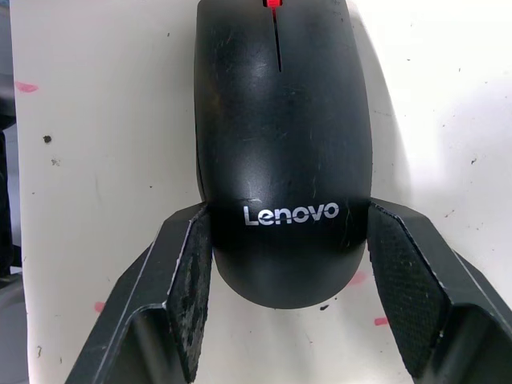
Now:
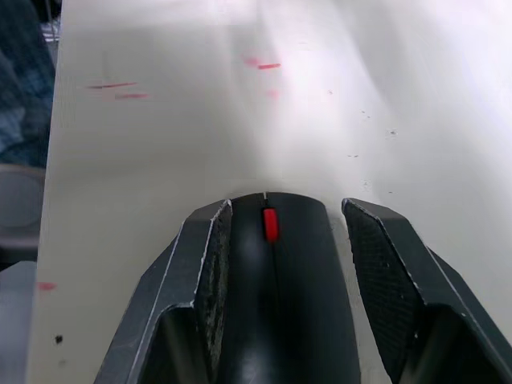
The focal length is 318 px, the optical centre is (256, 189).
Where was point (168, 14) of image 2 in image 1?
out of view
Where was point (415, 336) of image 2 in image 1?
on the gripper
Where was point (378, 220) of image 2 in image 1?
on the gripper
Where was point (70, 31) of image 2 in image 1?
out of view
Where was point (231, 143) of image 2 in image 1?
out of view
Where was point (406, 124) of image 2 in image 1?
out of view
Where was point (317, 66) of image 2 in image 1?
out of view
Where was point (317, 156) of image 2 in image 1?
out of view
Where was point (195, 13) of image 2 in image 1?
out of view
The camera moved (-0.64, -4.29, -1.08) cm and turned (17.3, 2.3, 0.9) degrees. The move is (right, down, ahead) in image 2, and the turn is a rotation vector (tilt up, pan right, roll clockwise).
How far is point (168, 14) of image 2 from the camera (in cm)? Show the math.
In image 1: out of view, so can't triangulate
Depth ≈ 21.2 cm
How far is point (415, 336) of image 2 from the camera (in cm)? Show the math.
In image 1: it moves with the camera, so can't triangulate
Depth ≈ 5.7 cm
